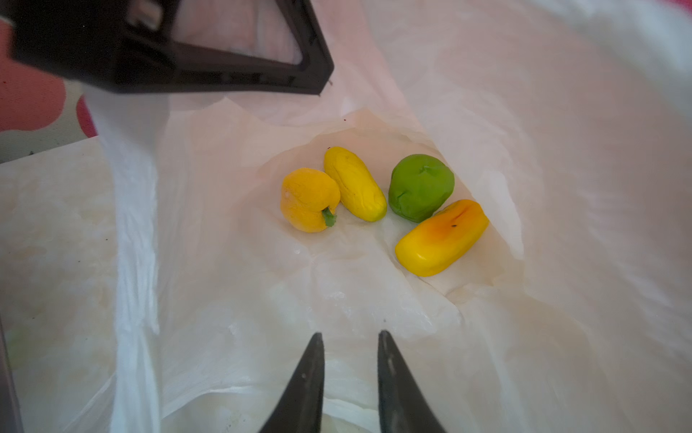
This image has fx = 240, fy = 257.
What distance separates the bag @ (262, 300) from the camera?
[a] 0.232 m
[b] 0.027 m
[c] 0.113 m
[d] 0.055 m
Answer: [a] 0.232 m
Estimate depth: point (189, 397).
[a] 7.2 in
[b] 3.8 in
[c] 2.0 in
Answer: [a] 7.2 in
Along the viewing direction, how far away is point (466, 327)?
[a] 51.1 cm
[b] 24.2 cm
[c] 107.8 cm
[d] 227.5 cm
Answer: [b] 24.2 cm
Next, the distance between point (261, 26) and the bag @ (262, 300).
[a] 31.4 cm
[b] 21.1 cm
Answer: [b] 21.1 cm
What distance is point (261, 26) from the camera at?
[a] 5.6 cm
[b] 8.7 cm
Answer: [b] 8.7 cm
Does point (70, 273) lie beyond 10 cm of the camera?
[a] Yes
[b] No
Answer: [a] Yes
